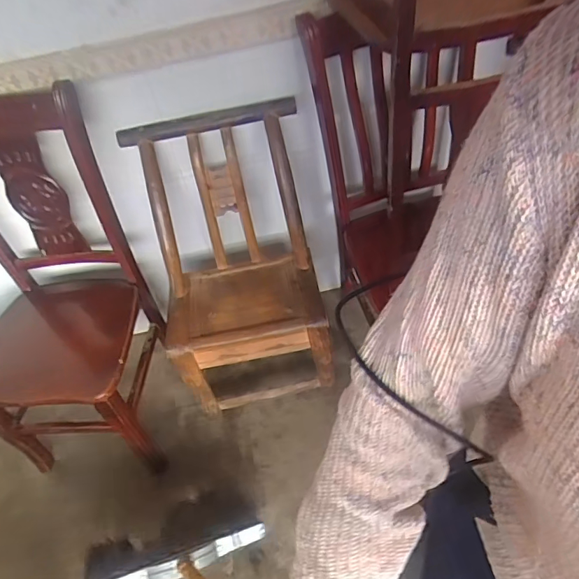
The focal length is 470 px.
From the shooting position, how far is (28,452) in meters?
1.345

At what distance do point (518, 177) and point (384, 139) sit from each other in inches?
43.47

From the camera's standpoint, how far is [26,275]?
1.346m

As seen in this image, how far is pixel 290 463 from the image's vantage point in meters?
1.307

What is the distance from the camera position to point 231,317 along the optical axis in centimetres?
125.0

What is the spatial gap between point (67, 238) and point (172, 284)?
30.6 centimetres

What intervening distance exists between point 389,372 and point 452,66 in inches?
38.51

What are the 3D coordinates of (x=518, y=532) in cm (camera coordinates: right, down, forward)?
(16.3, 17.3, 33.2)

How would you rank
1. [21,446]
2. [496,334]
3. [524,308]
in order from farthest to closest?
[21,446] → [496,334] → [524,308]

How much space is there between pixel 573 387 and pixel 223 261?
46.47 inches

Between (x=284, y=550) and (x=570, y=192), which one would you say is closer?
(x=570, y=192)

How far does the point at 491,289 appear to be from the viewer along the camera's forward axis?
0.810 ft

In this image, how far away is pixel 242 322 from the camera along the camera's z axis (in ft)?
4.050

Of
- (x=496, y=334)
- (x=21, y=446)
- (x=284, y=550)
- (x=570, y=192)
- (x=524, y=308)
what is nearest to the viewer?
(x=570, y=192)

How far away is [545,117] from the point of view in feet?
0.641

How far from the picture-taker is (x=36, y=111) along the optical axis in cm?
106.8

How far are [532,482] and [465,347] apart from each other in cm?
8.1

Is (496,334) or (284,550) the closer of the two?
(496,334)

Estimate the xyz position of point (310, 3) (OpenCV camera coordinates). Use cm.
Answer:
(5.4, -72.7, 118.9)

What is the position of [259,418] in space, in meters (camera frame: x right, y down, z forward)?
(-0.090, 0.391, 1.416)

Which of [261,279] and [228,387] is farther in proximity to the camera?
[228,387]

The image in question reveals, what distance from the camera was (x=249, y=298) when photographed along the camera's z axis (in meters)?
1.283

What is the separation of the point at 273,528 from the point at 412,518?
3.147ft
